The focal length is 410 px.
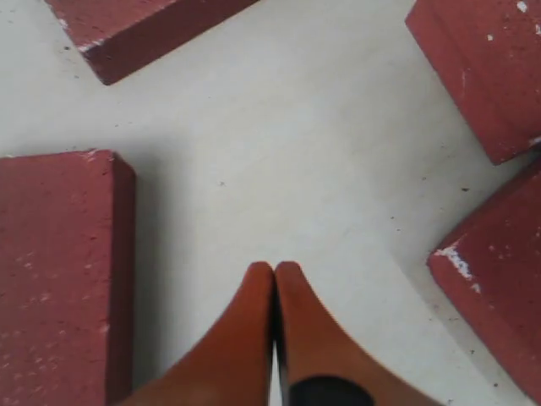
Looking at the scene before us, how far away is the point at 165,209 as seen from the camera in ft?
1.001

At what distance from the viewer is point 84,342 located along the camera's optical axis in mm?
232

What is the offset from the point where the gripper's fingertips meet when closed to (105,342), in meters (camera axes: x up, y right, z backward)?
(-0.056, -0.092, -0.113)

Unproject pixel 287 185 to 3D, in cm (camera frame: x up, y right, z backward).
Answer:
(-0.1, 1.4, -31.5)

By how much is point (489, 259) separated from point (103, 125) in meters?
0.286

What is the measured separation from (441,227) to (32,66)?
342 mm

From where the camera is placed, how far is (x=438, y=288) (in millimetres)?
301

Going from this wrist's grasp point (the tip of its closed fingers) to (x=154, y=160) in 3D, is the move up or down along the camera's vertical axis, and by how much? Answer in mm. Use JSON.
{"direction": "up", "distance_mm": 50}

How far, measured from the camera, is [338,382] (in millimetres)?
63

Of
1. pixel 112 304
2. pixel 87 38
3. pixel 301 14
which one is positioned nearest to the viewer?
pixel 112 304

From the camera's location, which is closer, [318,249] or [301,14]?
[318,249]

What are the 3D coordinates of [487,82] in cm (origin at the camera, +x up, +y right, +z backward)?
(7.2, 15.4, -29.7)

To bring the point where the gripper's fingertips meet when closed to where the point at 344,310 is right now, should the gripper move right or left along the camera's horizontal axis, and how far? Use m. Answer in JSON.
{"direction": "right", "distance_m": 0.051}

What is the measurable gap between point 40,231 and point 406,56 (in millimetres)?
301

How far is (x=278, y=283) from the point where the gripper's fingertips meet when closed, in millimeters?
21

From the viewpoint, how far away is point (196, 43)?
13.60 inches

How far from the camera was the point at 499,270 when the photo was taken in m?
0.261

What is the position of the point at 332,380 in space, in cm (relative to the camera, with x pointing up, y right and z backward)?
(-3.0, 1.0, -6.4)

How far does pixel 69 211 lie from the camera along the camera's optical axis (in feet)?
0.827

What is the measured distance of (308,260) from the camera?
0.301 meters

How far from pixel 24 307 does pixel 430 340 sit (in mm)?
258

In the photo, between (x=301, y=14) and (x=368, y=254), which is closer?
(x=368, y=254)

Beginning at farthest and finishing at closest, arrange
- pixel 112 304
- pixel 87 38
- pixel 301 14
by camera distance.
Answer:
pixel 301 14
pixel 87 38
pixel 112 304

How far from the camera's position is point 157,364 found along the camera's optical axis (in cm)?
27.8

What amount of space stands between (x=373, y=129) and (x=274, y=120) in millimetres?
79

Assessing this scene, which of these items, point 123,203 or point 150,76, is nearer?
point 123,203

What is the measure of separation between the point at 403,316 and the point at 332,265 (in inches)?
2.36
